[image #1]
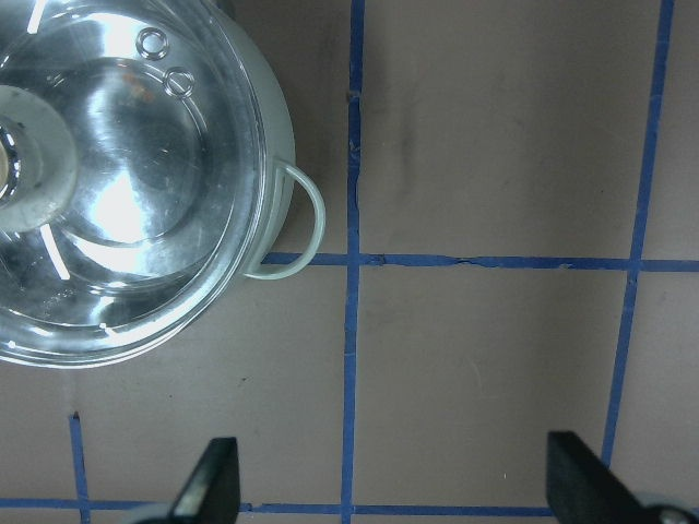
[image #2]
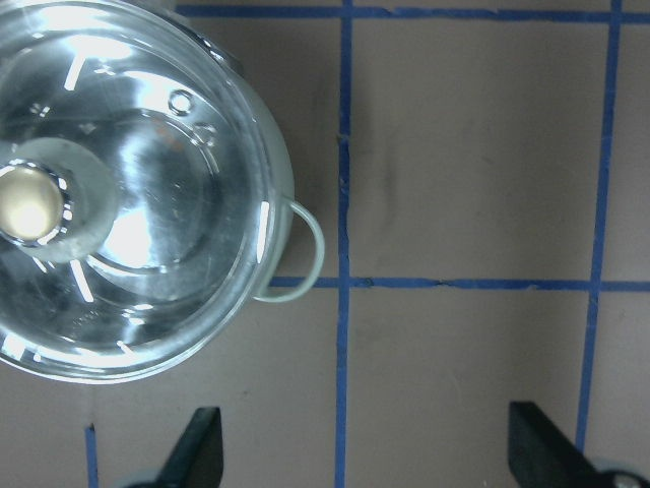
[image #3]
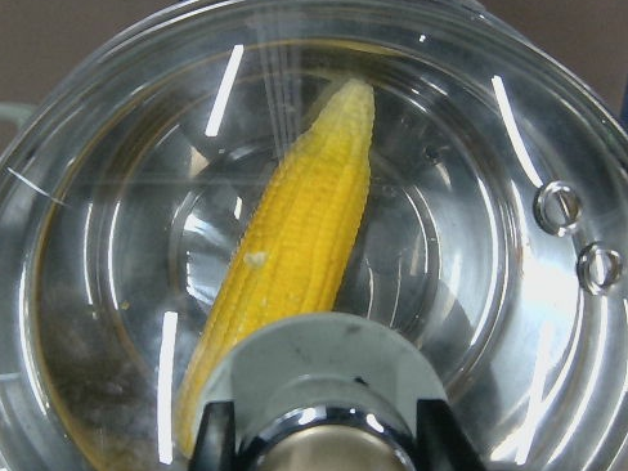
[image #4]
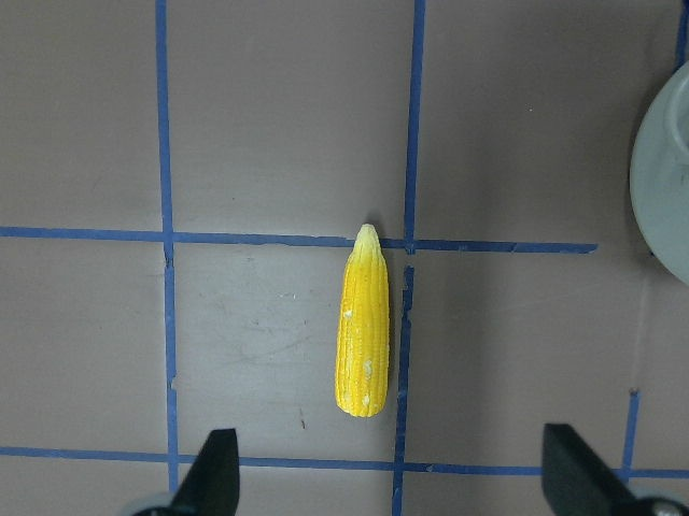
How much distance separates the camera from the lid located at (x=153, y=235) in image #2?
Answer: Close to 0.395 meters.
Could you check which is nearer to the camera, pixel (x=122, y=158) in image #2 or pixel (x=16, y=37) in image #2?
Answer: That would be pixel (x=16, y=37) in image #2.
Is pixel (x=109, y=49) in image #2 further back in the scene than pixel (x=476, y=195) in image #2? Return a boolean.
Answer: false
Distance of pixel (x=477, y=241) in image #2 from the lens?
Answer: Pixel (x=477, y=241) in image #2 sits about 0.436 meters away.
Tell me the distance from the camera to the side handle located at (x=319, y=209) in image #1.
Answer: Maybe 0.292 meters.
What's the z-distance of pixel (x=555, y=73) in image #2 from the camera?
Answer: 0.416 meters from the camera.
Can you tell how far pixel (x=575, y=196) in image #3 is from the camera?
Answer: Looks like 0.209 meters.
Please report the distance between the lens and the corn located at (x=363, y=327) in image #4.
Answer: 0.452 meters from the camera.
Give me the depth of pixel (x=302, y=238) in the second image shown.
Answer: Roughly 0.436 meters.
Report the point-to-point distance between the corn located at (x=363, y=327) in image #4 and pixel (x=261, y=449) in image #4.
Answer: Close to 0.189 meters.
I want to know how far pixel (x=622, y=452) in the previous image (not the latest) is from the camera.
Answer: Roughly 0.216 meters.
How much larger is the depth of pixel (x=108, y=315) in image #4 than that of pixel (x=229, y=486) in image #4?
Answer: Around 0.367 meters deeper.
